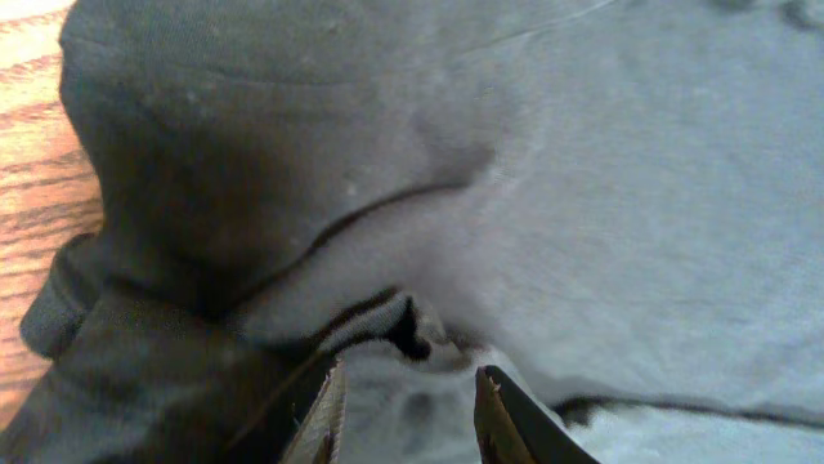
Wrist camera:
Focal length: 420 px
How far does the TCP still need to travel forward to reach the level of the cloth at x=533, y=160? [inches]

2.3

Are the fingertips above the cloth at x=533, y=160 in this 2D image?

no

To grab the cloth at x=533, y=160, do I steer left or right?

right

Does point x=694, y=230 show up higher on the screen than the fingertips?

yes

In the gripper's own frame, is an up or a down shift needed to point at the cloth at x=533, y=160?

up

